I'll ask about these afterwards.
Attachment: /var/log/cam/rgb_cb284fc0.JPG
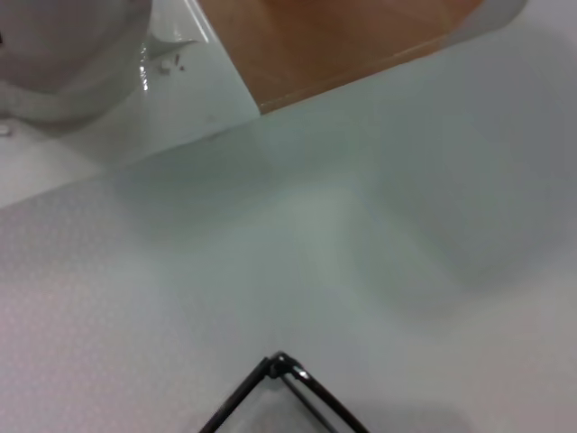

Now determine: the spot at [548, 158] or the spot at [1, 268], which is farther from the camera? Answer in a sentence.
The spot at [548, 158] is more distant.

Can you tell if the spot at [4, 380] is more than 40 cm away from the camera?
No

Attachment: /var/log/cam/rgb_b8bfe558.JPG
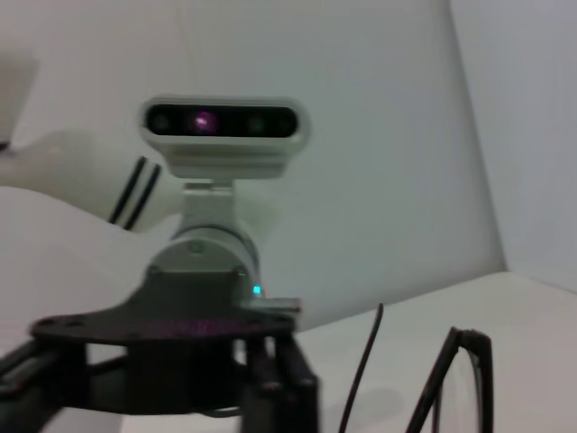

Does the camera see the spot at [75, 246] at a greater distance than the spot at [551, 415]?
Yes

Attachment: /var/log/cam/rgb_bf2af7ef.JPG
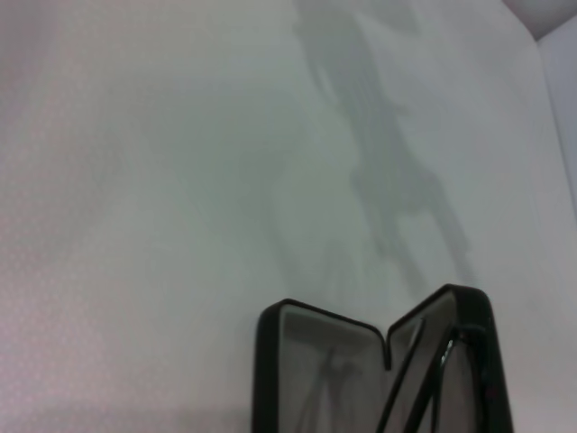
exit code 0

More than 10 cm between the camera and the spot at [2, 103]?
Yes

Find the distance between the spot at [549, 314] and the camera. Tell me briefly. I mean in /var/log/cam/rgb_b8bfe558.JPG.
Roughly 66.9 cm from the viewpoint.

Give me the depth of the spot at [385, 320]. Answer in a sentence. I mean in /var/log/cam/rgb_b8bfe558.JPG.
I'd say 77.1 cm.

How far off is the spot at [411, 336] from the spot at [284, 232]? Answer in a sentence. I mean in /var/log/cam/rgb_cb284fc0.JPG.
That's roughly 6.8 cm.

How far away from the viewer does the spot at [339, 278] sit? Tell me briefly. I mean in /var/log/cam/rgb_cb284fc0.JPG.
Estimated at 22.7 cm.

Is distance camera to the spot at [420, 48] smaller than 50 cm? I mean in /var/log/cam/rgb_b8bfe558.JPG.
No

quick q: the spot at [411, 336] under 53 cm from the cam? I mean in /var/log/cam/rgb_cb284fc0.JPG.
Yes

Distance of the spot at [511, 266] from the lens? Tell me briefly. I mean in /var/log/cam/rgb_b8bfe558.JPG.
86.6 cm from the camera.

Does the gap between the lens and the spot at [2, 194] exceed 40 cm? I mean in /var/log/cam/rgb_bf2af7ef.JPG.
No

